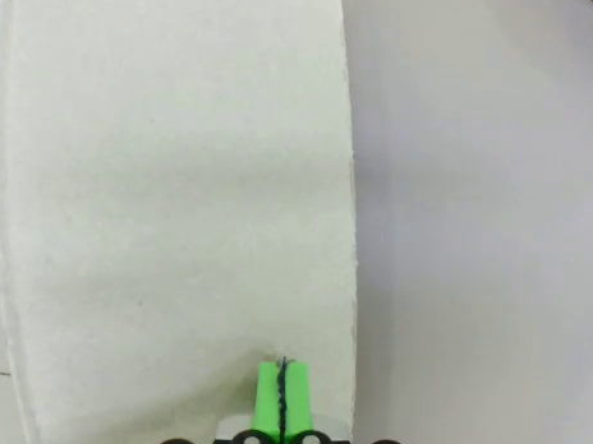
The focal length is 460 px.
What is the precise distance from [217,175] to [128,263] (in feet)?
0.113

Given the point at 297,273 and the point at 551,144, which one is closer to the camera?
the point at 297,273

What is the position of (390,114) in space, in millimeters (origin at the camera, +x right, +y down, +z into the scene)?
(45, -51, 210)

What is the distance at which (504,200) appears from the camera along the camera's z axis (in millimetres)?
215

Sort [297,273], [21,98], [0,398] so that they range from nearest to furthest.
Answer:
[21,98] → [297,273] → [0,398]

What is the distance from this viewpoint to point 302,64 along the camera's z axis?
12.8cm

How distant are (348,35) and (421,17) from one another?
0.040 m

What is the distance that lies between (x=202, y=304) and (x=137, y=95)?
0.061m

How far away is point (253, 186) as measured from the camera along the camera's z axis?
5.00 inches

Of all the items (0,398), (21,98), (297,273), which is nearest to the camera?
(21,98)

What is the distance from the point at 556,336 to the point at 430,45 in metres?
0.168

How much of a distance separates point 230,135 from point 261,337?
0.059 m

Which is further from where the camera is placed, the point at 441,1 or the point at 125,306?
the point at 441,1

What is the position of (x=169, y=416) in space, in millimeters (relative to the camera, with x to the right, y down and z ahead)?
(-38, 58, 124)

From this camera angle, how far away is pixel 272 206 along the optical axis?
129 mm

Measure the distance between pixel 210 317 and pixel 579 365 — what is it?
22.0 centimetres

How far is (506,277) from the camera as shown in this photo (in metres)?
0.216

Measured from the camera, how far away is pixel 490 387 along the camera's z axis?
0.218m

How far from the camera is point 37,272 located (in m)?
0.109

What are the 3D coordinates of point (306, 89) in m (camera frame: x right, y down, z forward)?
(0.003, -0.038, 0.129)

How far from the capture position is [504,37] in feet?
0.695

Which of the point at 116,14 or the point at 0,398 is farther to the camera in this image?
the point at 0,398

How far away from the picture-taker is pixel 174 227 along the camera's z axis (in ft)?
0.397
